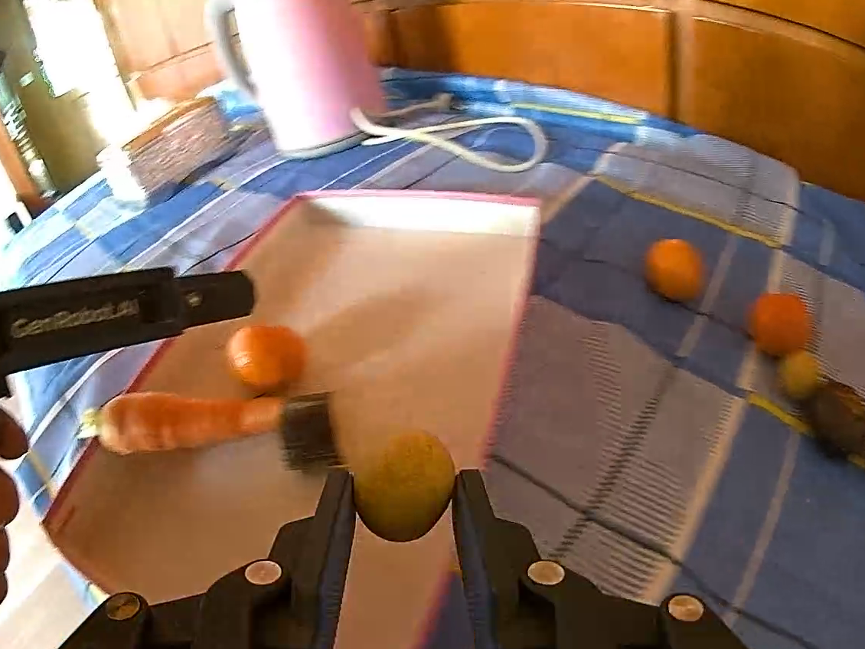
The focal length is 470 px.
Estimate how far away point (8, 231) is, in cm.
158.0
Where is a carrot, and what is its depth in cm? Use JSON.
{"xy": [138, 422], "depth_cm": 19.7}
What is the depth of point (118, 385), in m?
0.281
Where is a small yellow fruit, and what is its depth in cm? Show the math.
Pixel: (402, 491)
Edge pixels: (365, 525), (446, 451)
Apparent size = √((446 - 365)² + (525 - 451)²) = 110 px
Physical size ≈ 2.7 cm
Depth = focal length · physical size / apparent size = 470 · 2.7 / 110 = 11.5 cm
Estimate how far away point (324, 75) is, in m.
0.436
